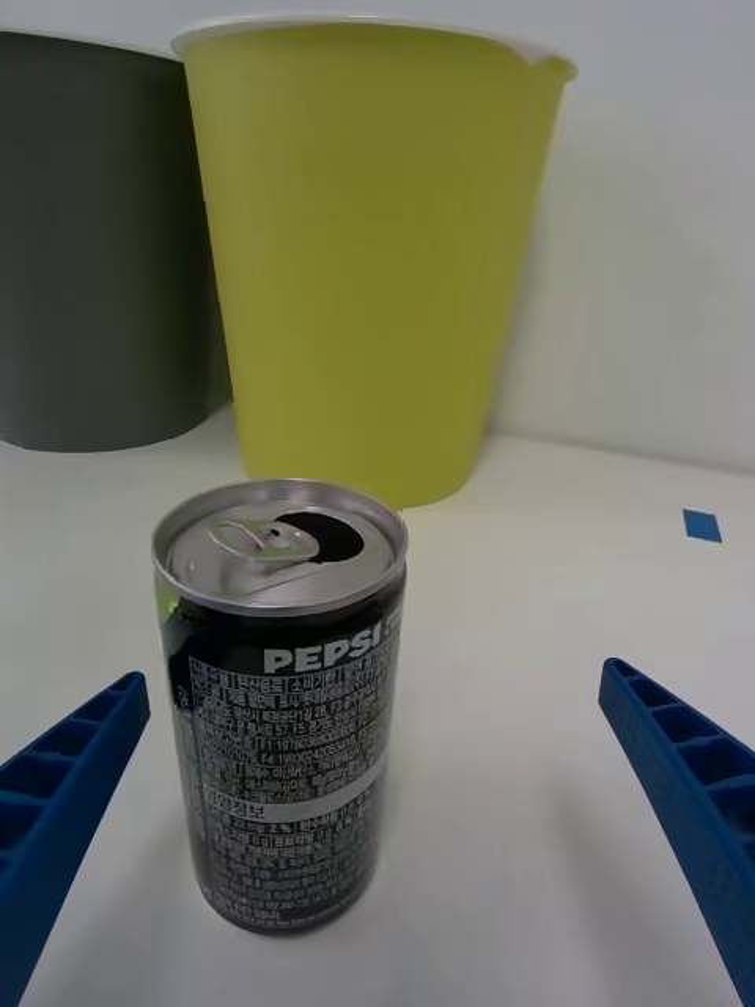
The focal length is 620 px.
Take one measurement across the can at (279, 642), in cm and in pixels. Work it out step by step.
Real span ≈ 11.1 cm
Opposite edges: (279, 480), (279, 933)
Span in pixels = 933 − 480 = 453 px
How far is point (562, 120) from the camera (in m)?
0.394
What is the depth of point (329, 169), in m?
0.266
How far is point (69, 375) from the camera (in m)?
0.391
